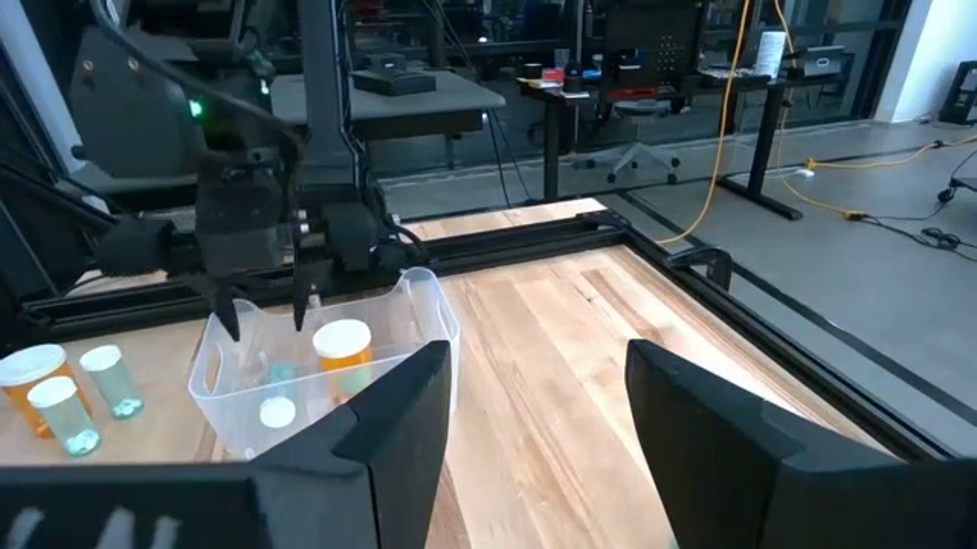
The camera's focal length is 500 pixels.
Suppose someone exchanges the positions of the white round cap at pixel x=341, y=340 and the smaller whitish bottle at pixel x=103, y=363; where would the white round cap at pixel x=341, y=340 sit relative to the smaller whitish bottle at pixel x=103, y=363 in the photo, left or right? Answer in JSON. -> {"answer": "left"}
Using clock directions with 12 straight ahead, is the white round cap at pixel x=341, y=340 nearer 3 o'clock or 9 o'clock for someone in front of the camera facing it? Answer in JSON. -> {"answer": "3 o'clock"}
